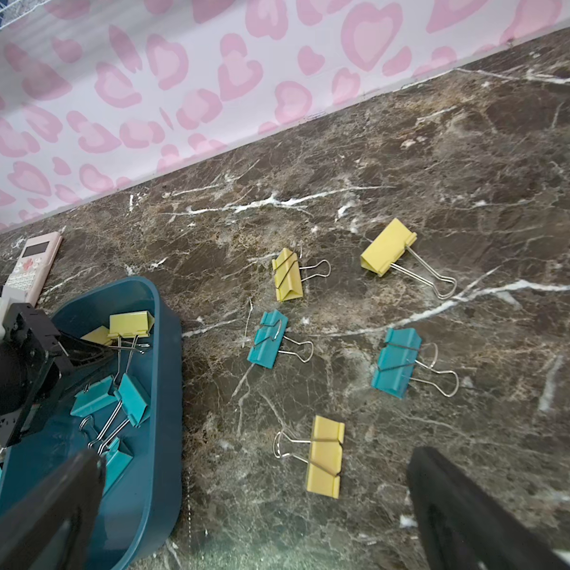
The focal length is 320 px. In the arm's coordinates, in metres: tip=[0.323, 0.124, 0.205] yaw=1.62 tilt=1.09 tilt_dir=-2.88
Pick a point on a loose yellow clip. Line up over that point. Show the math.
Loose yellow clip: pixel (326, 456)
Where the gripper would land: (347, 498)
Error right in the image ~ -0.010 m
Error up in the image ~ 0.025 m
Image right, in the arm's axes = (cos(yaw), sin(yaw)) = (cos(1.62), sin(1.62)) = (-0.049, 0.999)
Image up, in the arm's axes = (-sin(yaw), cos(yaw)) = (-0.999, -0.049)
Move = error right * image right + error up * image up = -0.010 * (-0.049, 0.999) + 0.025 * (-0.999, -0.049) = (-0.024, -0.011) m
Goal = tip + move = (0.323, 0.124) + (-0.024, -0.011) = (0.299, 0.113) m
Length of the move = sqrt((-0.024)**2 + (-0.011)**2) = 0.026 m
Already lined up (within 0.02 m)? 0.026 >= 0.02, so no
